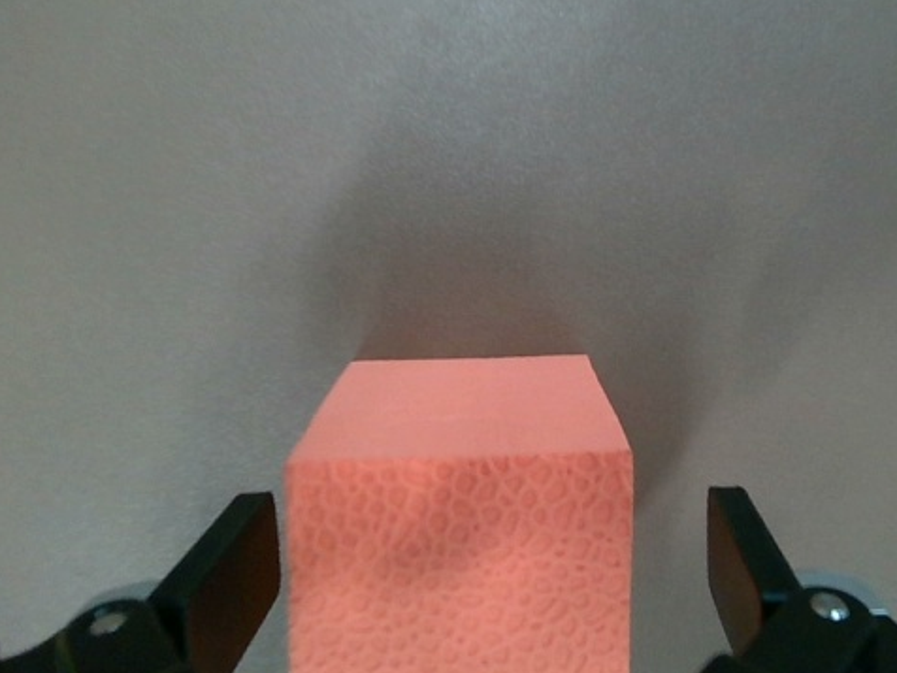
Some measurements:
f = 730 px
* **end effector lateral offset to the pink block:** 0.3 centimeters to the left
* **Fingers up or down in cam image for the pink block:** up
